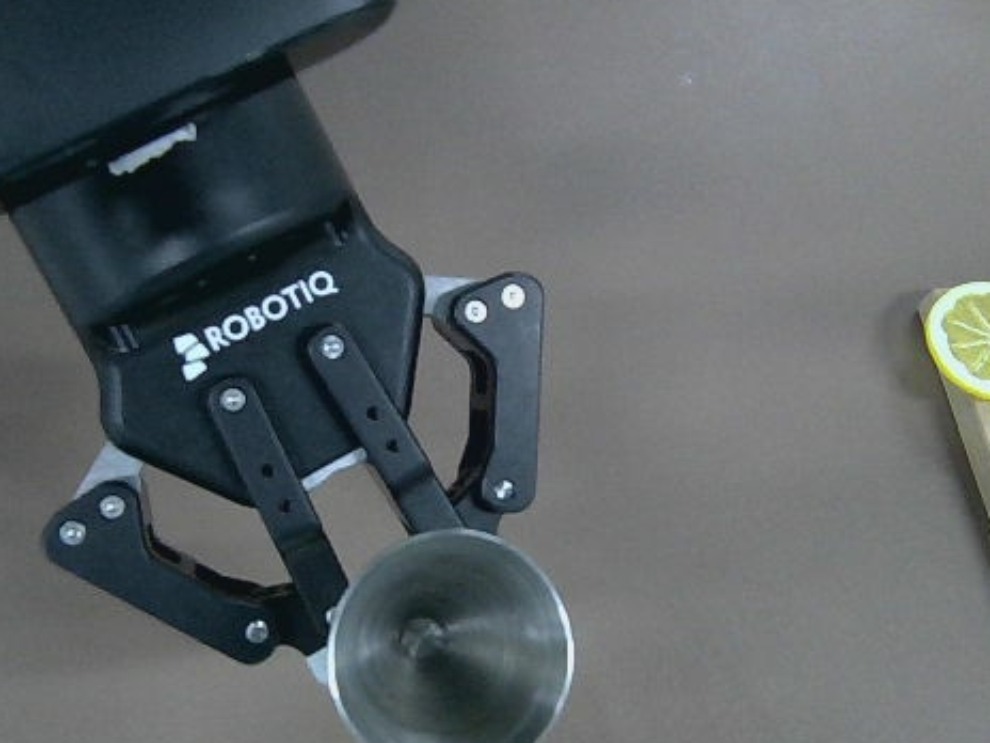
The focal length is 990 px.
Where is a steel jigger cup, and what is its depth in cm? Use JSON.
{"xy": [451, 637], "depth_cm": 24.2}
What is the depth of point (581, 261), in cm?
47.2
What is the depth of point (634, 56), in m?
0.52
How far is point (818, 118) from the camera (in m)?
0.51
